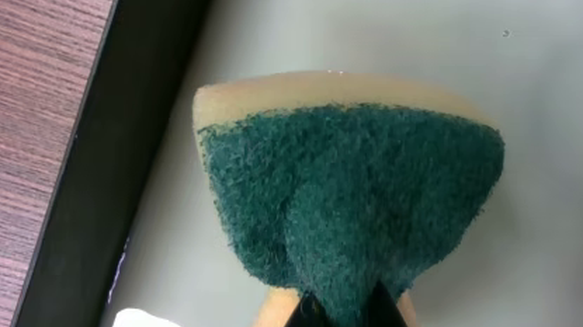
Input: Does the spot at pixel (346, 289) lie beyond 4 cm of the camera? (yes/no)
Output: yes
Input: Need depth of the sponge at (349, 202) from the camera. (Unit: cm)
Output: roughly 8.7 cm
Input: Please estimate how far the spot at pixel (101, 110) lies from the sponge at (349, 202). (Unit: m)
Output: roughly 0.063 m
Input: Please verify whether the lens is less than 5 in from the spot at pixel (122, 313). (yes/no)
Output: no
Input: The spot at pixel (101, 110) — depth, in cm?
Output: roughly 11.1 cm
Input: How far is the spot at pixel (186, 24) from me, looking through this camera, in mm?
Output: roughly 133 mm
